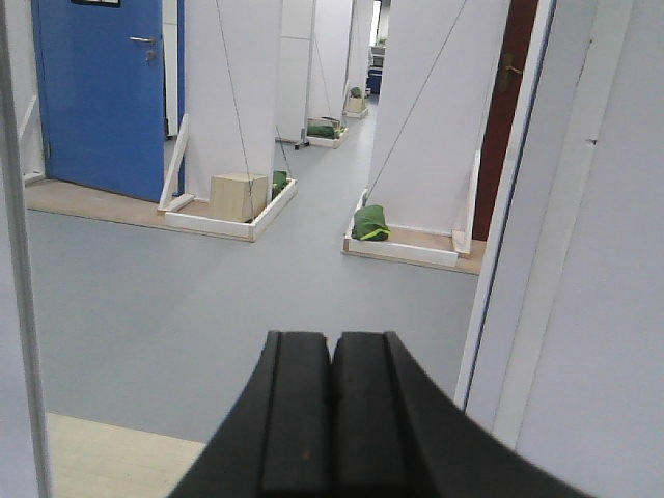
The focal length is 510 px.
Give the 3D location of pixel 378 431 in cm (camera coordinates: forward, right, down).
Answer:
(7.9, 0.8, 3.1)

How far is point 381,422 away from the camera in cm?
8.1

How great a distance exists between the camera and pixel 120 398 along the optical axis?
155.8cm

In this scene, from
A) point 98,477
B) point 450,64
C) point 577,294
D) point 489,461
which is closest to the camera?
point 489,461

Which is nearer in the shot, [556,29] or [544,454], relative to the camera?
[556,29]

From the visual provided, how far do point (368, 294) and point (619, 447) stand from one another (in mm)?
1839

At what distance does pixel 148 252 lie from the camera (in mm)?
2574

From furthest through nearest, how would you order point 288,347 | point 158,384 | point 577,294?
point 158,384, point 577,294, point 288,347

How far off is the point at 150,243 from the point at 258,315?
914 mm

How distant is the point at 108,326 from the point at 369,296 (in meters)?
1.102

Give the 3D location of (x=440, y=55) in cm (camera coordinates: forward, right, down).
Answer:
(290.5, 64.6, -98.5)

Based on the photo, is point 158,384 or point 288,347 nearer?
point 288,347

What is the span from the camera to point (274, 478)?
69mm

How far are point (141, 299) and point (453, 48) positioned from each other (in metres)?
2.107

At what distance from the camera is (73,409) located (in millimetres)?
1497

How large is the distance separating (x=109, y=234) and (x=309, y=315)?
4.187 feet

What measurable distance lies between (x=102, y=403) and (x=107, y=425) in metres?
0.109

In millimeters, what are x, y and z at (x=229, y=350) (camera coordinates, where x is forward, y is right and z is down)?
(1848, -346, 433)

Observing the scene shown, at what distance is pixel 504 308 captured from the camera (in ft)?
1.686

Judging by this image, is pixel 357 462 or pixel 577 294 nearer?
pixel 357 462

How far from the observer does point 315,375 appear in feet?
0.305

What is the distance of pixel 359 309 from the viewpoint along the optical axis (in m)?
2.227

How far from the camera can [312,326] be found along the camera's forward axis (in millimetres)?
2078
